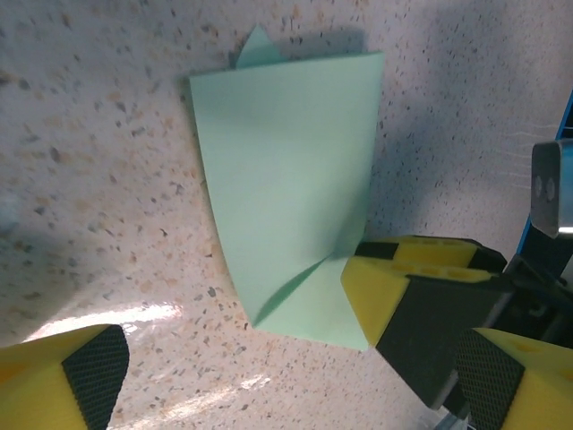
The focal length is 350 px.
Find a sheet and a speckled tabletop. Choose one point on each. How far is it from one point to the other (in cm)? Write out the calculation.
Sheet: pixel (286, 179), depth ≈ 14.7 cm
Speckled tabletop: pixel (107, 134), depth ≈ 9.6 cm
Difference across the image ≈ 5.0 cm
Depth difference = 14.7 - 9.6 = 5.1 cm
Straight-line distance = √(difference across the image² + depth difference²) = √(5.0² + 5.1²) = 7.1 cm
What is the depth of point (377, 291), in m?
0.15
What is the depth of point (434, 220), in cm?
27.8
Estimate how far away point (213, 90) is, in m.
0.11
